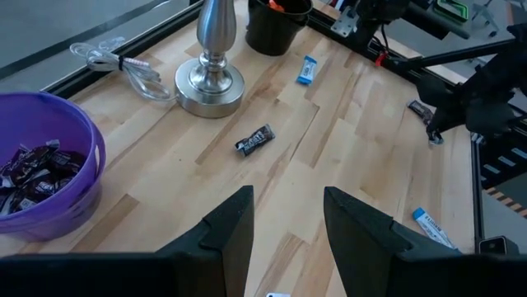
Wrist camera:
(1) In which lateral direction, left or right, does the dark candy bar at (249, 143) sit relative to the gripper?
Solution: left
(2) Determine whether the purple basket at (41, 118) is positioned to the right of the gripper in the frame. Answer yes or no.
Solution: no
(3) From the tips of the fingers, how far forward along the approach axis is the purple basket at (41, 118)?
Solution: ~8.1 inches
